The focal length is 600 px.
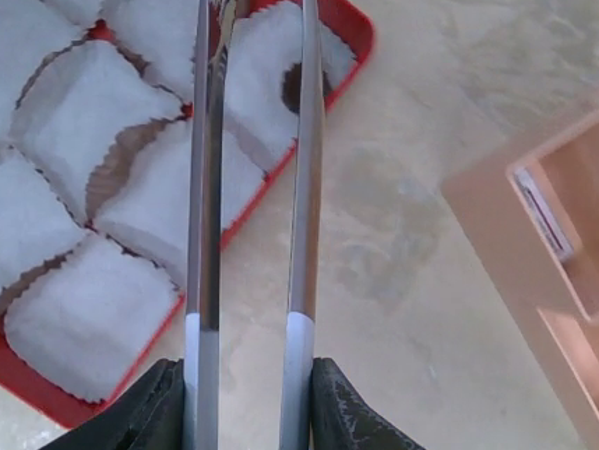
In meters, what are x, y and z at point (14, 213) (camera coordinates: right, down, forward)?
(-0.159, -0.007, 0.329)

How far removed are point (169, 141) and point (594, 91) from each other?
0.814 feet

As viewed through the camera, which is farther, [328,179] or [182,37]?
[328,179]

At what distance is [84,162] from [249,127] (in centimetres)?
9.2

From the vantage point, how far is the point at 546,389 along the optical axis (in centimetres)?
37.3

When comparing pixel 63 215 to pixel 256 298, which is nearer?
pixel 63 215

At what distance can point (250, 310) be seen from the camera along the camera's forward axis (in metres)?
0.350

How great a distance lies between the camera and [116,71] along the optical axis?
0.330 meters

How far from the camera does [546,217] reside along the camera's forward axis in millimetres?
358

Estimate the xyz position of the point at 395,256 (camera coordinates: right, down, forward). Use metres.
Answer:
(0.057, 0.019, 0.361)

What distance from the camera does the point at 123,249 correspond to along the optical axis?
333 mm

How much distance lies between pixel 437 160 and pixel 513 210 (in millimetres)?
84

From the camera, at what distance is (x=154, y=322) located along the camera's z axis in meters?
0.337

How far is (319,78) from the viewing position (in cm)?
15.4

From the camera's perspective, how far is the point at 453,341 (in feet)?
1.199

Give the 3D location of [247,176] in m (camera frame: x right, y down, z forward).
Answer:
(-0.029, -0.026, 0.335)

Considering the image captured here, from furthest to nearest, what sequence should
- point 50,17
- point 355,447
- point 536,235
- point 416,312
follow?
point 416,312, point 50,17, point 536,235, point 355,447

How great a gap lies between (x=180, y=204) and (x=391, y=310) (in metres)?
0.139

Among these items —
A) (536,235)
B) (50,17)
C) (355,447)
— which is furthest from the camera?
(50,17)

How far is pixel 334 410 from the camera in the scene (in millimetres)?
104

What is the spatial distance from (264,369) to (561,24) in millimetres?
274

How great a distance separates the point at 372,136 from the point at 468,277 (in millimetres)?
103

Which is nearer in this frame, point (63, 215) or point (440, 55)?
point (63, 215)
